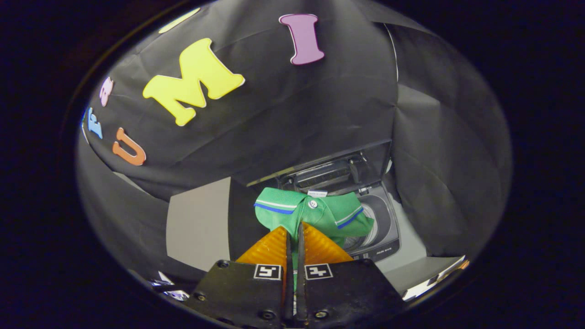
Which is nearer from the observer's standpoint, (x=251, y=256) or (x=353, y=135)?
(x=251, y=256)

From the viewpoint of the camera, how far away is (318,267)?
6.2cm

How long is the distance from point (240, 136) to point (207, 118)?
0.619 feet

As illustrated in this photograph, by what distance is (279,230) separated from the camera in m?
0.123

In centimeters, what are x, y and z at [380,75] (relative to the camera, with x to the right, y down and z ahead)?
(32.1, -40.2, 38.5)

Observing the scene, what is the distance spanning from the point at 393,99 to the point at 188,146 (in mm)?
959

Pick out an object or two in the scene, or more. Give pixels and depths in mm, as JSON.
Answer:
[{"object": "washing machine", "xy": [382, 228], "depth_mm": 363}, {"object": "pale grey worktop", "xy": [199, 224], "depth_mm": 301}, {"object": "raised lid", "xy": [328, 171], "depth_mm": 333}, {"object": "green polo shirt", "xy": [315, 213], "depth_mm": 146}]

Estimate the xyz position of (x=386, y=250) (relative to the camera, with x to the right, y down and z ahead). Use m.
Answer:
(0.267, 0.286, 0.300)

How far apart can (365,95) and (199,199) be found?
0.769m

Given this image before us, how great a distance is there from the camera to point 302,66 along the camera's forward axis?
0.409 meters

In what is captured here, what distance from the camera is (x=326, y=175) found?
34.2 cm

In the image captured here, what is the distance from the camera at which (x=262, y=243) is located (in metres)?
0.098

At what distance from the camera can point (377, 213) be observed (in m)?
0.406

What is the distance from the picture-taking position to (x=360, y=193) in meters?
0.428

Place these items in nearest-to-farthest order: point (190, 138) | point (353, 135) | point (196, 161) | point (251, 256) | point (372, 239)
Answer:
point (251, 256) → point (372, 239) → point (190, 138) → point (196, 161) → point (353, 135)

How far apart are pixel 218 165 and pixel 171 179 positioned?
40.2cm

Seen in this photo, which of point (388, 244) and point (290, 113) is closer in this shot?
point (388, 244)

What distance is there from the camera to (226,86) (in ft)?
1.252
